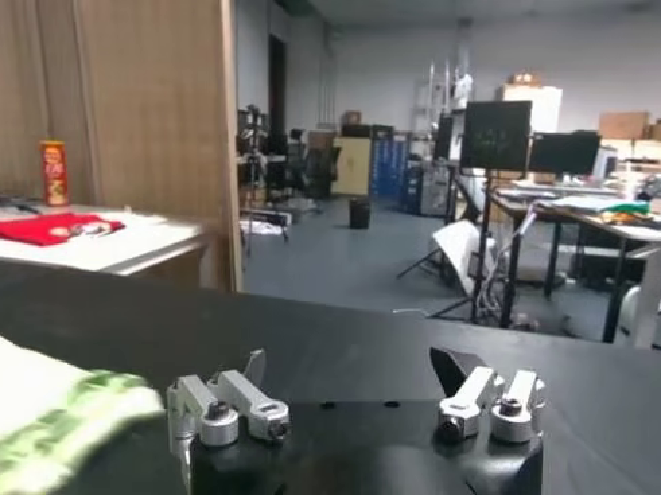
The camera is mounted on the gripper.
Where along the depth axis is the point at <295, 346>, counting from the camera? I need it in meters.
0.531 meters
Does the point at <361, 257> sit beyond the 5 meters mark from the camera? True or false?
false
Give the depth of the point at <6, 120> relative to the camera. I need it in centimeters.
166.3 centimeters
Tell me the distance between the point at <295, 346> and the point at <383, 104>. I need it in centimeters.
723.4 centimeters
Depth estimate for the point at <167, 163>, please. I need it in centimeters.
156.1 centimeters
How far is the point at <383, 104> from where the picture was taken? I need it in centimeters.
727.7 centimeters
